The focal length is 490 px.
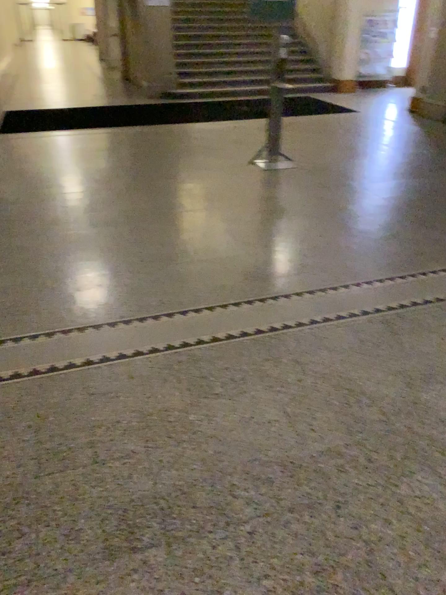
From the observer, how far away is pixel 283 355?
2.46m

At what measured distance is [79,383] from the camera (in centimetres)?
226

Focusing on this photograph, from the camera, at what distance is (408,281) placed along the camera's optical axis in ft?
10.4

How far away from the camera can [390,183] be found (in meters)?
4.83

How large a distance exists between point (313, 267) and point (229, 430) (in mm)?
1623

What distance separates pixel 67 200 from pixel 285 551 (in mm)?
3767

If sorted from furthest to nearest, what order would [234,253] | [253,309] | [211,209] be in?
1. [211,209]
2. [234,253]
3. [253,309]

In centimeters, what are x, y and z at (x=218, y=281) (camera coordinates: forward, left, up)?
(317, 2, 6)

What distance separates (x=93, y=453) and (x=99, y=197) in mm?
3135

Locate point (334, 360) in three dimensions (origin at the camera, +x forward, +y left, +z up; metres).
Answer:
(2.42, -0.55, -0.34)

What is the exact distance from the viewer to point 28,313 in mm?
2775

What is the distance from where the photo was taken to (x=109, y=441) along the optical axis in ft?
6.40

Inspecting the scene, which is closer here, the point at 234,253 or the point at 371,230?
the point at 234,253

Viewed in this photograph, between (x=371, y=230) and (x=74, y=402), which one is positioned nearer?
(x=74, y=402)

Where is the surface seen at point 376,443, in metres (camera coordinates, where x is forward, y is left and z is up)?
(1.95, -0.61, -0.61)

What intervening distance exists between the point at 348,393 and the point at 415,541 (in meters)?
0.72

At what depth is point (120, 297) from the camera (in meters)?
2.96

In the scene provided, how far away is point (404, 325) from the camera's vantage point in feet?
8.89

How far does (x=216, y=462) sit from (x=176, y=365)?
25.1 inches

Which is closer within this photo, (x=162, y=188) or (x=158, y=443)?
(x=158, y=443)

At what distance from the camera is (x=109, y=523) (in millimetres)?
1641

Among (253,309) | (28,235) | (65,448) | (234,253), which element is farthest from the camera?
(28,235)

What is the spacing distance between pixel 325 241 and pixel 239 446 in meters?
2.14
